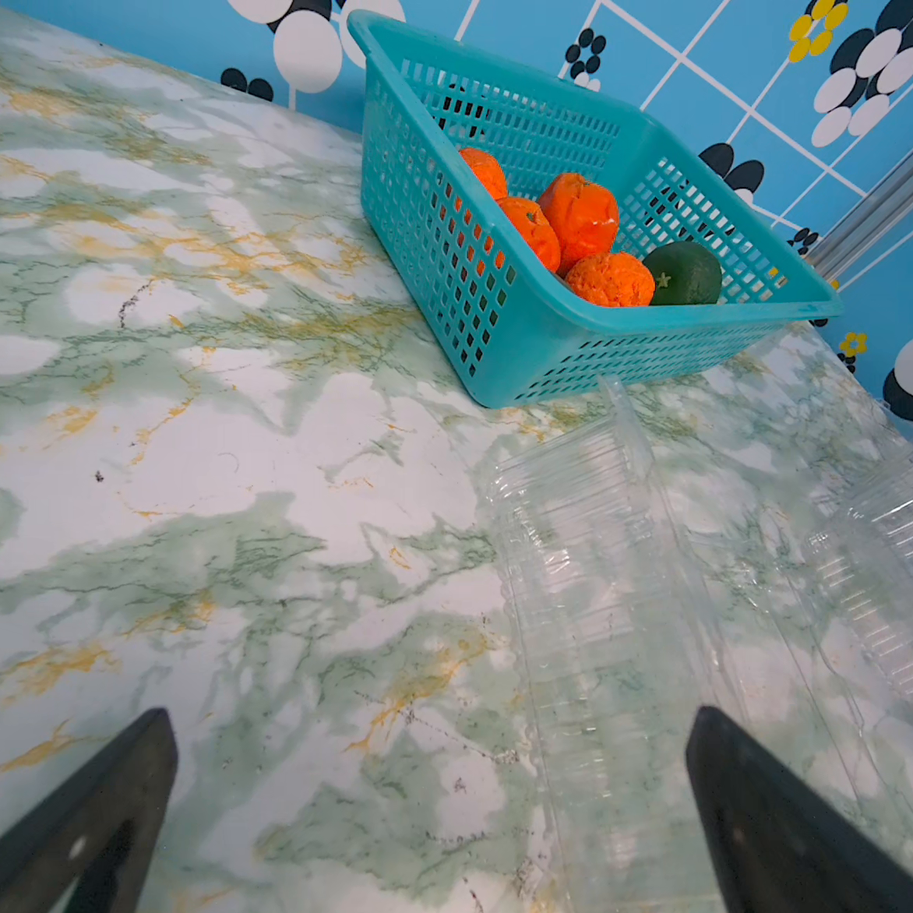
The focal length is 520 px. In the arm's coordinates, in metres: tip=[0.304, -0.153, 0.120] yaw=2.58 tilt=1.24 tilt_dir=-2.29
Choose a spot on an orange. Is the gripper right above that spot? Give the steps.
Orange: pixel (580, 209)
Spot straight below the gripper: (282, 829)
Error right in the picture ≈ 0.152 m
Error up in the picture ≈ 0.380 m
Picture right, in the arm's axes = (cos(yaw), sin(yaw)) = (cos(2.58), sin(2.58)) = (-0.846, 0.533)
Picture up, in the arm's axes = (-sin(yaw), cos(yaw)) = (-0.533, -0.846)
Move = error right * picture right + error up * picture up = 0.152 * (-0.846, 0.533) + 0.380 * (-0.533, -0.846) = (-0.331, -0.240) m
Target = tip + move = (0.304, -0.153) + (-0.331, -0.240) = (-0.027, -0.393) m
Length of the move = sqrt((-0.331)^2 + (-0.240)^2) = 0.409 m
Lined up (within 0.02 m)? 0.409 >= 0.02, so no
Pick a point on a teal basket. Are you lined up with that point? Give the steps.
Teal basket: pixel (529, 345)
Spot straight below the gripper: (282, 829)
Error right in the picture ≈ 0.077 m
Error up in the picture ≈ 0.188 m
Picture right, in the arm's axes = (cos(yaw), sin(yaw)) = (cos(2.58), sin(2.58)) = (-0.846, 0.533)
Picture up, in the arm's axes = (-sin(yaw), cos(yaw)) = (-0.533, -0.846)
Move = error right * picture right + error up * picture up = 0.077 * (-0.846, 0.533) + 0.188 * (-0.533, -0.846) = (-0.165, -0.118) m
Target = tip + move = (0.304, -0.153) + (-0.165, -0.118) = (0.139, -0.271) m
Length of the move = sqrt((-0.165)^2 + (-0.118)^2) = 0.203 m
Lined up (within 0.02 m)? 0.203 >= 0.02, so no
